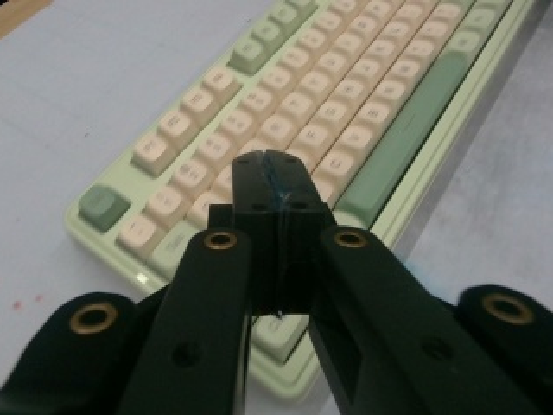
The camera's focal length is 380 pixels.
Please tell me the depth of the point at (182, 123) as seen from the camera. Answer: I'd estimate 0.195 m.
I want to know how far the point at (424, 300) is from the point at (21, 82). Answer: I'd say 0.341 m.
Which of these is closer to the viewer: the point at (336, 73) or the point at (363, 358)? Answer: Pretty sure it's the point at (363, 358).
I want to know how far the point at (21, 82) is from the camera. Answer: Looks like 0.286 m.
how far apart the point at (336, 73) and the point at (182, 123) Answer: My estimate is 0.091 m.
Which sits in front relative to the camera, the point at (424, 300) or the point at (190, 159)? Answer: The point at (424, 300).
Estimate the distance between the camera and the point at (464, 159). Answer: About 0.214 m.
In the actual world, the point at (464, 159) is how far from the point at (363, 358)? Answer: The distance is about 0.182 m.
